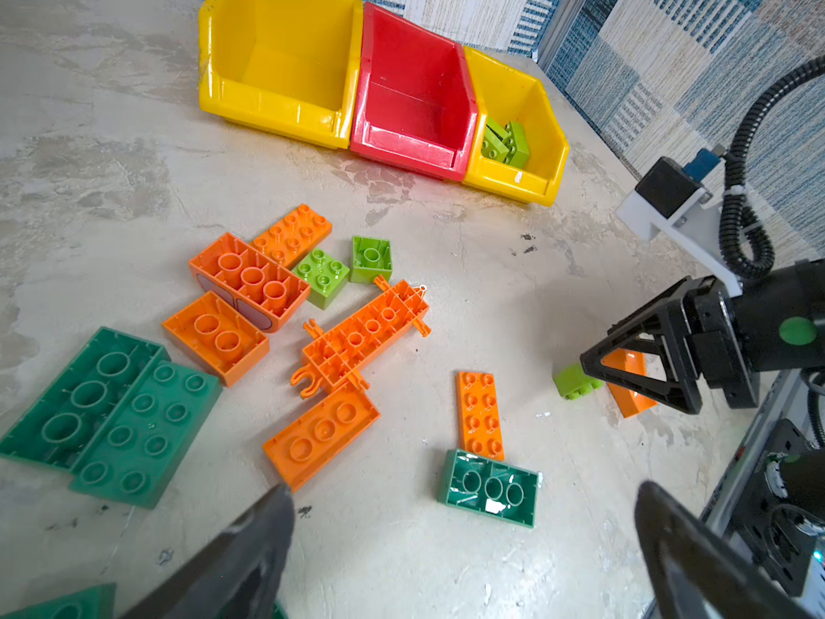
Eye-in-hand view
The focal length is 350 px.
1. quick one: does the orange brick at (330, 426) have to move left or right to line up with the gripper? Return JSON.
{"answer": "right"}
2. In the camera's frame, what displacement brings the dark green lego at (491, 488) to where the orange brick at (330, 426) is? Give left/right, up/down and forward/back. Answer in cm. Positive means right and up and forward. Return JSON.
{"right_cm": -10.4, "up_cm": 4.4, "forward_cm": -1.4}
